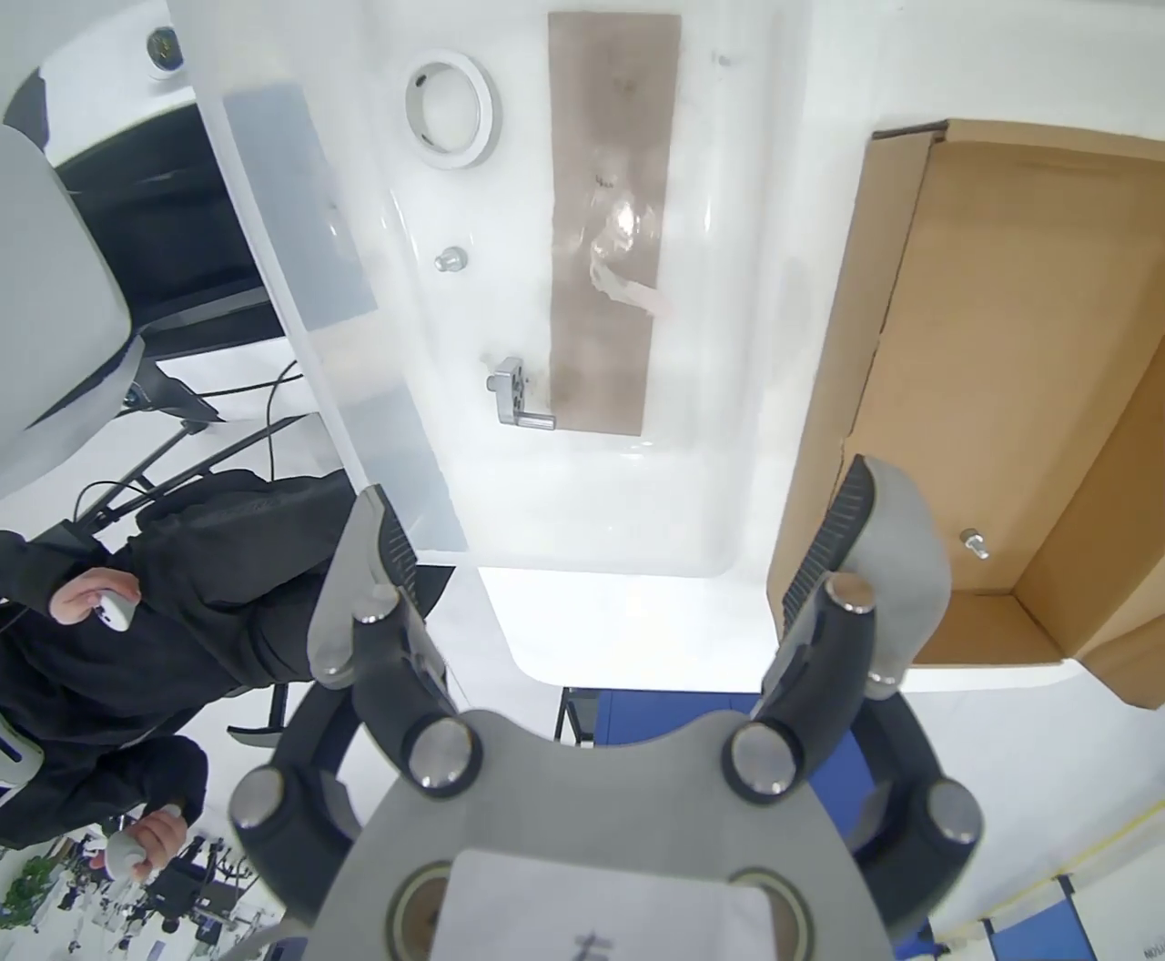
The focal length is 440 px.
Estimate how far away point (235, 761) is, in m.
2.739
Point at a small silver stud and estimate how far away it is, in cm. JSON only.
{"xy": [450, 260], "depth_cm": 23.6}
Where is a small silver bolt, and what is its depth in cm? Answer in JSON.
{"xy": [974, 542], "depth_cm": 31.0}
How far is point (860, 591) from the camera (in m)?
0.079
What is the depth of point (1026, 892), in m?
2.806
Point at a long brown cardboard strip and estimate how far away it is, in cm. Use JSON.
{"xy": [614, 138], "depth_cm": 20.7}
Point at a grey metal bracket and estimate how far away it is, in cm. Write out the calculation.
Pixel: (515, 394)
Edges: (496, 368), (533, 429)
Size in pixels = sqrt((533 - 496)^2 + (429 - 368)^2) = 71 px
True size ≈ 4.6 cm
Depth = focal length * true size / size in pixels = 440 * 4.6 / 71 = 28.5 cm
